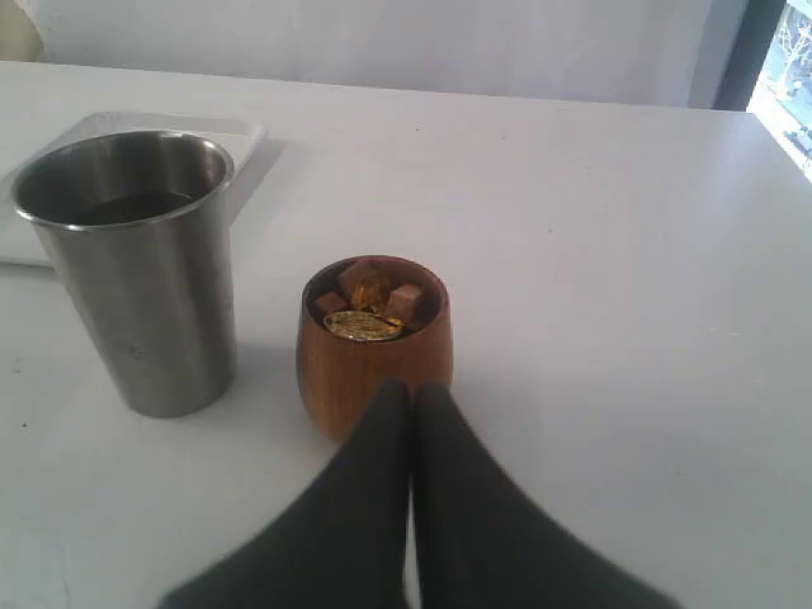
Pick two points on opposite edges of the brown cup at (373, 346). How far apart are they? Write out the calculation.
True size: about 7.1 cm
Edges: (297, 352), (450, 341)
Apparent size = sqrt((450 - 297)^2 + (352 - 341)^2) = 153 px
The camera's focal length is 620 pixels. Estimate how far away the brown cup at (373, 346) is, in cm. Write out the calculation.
Distance = focal length * true size / apparent size = 620 * 7.1 / 153 = 28.8 cm
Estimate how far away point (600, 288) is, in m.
0.424
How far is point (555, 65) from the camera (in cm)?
72.1
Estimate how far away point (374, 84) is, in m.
0.762
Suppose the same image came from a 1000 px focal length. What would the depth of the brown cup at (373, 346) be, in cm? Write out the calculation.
Distance = focal length * true size / apparent size = 1000 * 7.1 / 153 = 46.4 cm
